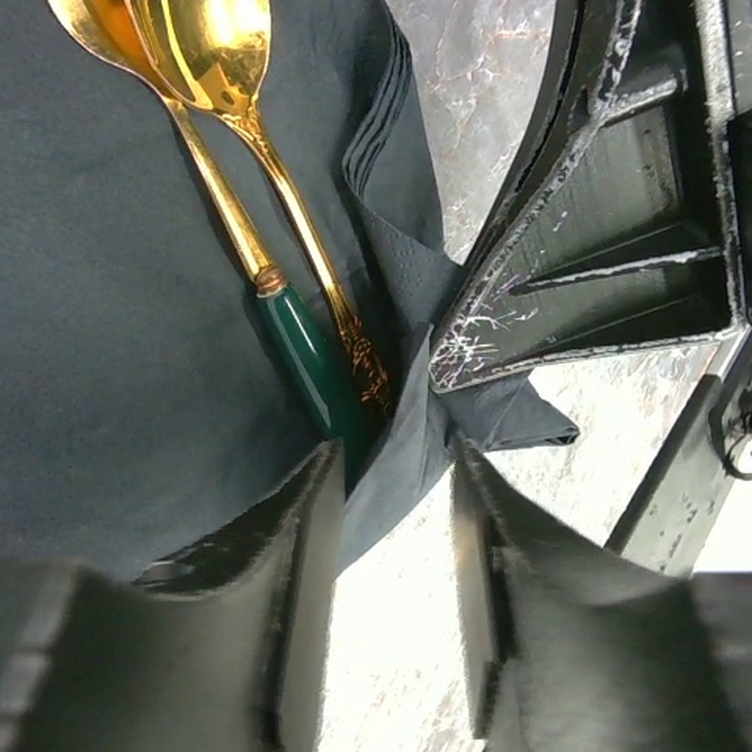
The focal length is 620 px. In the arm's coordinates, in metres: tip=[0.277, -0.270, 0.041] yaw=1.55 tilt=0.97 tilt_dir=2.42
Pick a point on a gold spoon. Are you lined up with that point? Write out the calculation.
Gold spoon: at (207, 46)
Going straight down, the gripper lands at: (322, 431)
Gap right in the image ≈ -0.032 m
Gap up in the image ≈ 0.090 m
Image right, in the arm's axes = (cos(yaw), sin(yaw)) = (cos(1.55), sin(1.55)) = (0.021, 1.000)
Image up, in the arm's axes = (-sin(yaw), cos(yaw)) = (-1.000, 0.021)
Move = gap right × image right + gap up × image up = -0.032 × (0.021, 1.000) + 0.090 × (-1.000, 0.021) = (-0.091, -0.030) m
New position = tip + move = (0.277, -0.270) + (-0.091, -0.030) = (0.186, -0.300) m
Length of the move = √((-0.091)² + (-0.030)²) = 0.096 m
Lined up (within 0.02 m)? 0.096 ≥ 0.02, so no
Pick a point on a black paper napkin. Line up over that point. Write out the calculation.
Black paper napkin: at (96, 406)
Going straight down, the gripper lands at: (322, 431)
Gap right in the image ≈ -0.056 m
Gap up in the image ≈ 0.017 m
Image right, in the arm's axes = (cos(yaw), sin(yaw)) = (cos(1.55), sin(1.55)) = (0.021, 1.000)
Image up, in the arm's axes = (-sin(yaw), cos(yaw)) = (-1.000, 0.021)
Move = gap right × image right + gap up × image up = -0.056 × (0.021, 1.000) + 0.017 × (-1.000, 0.021) = (-0.018, -0.056) m
New position = tip + move = (0.277, -0.270) + (-0.018, -0.056) = (0.259, -0.326) m
Length of the move = √((-0.018)² + (-0.056)²) = 0.059 m
Lined up before moving (within 0.02 m)? 0.059 ≥ 0.02, so no
